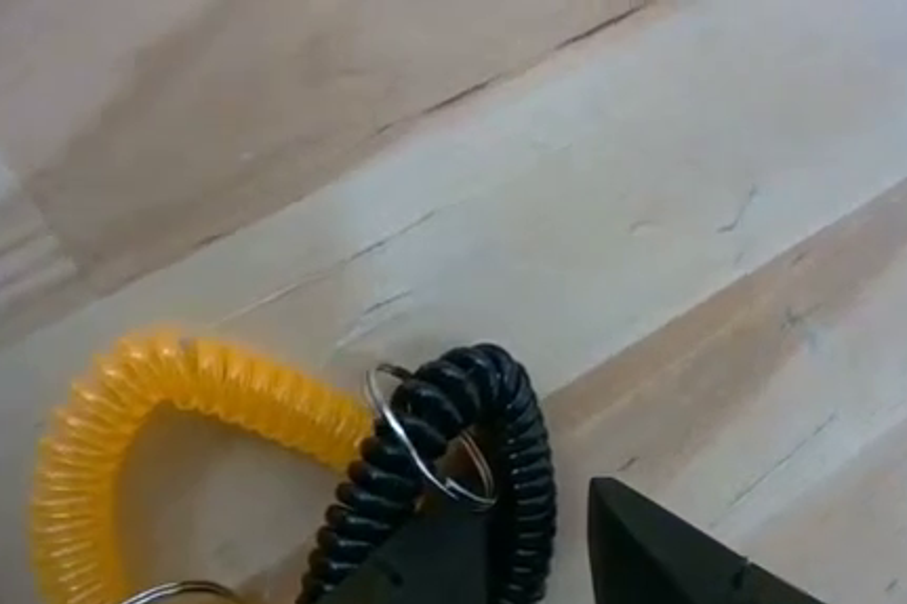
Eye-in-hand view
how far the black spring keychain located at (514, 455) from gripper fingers approximately 1.6 cm
